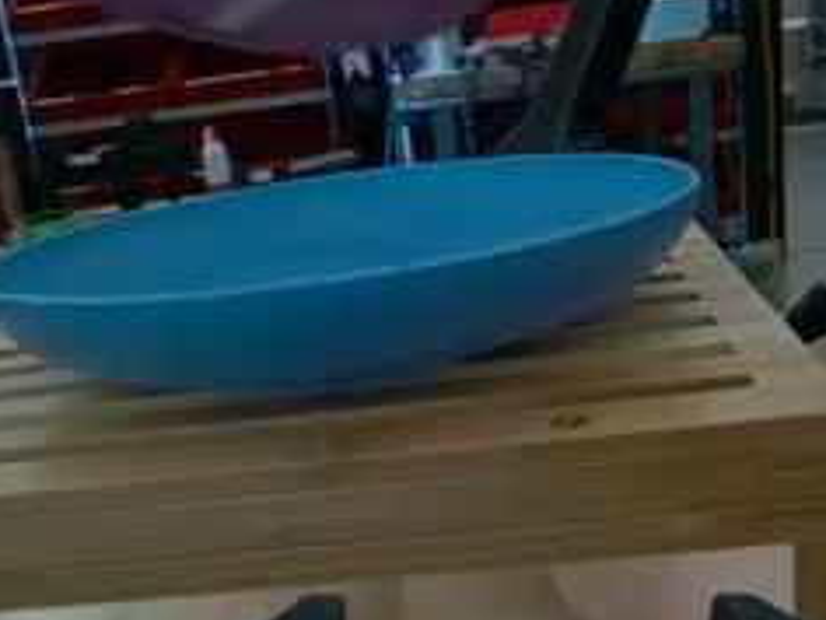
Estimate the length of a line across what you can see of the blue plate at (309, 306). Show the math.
Actual span ~ 14.6 cm
Opposite edges: (4, 330), (680, 233)
Span in the image = sqrt((680 - 4)**2 + (330 - 233)**2) = 683 px
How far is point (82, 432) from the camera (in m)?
0.272
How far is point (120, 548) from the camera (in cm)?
24.0
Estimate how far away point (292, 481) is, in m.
0.233
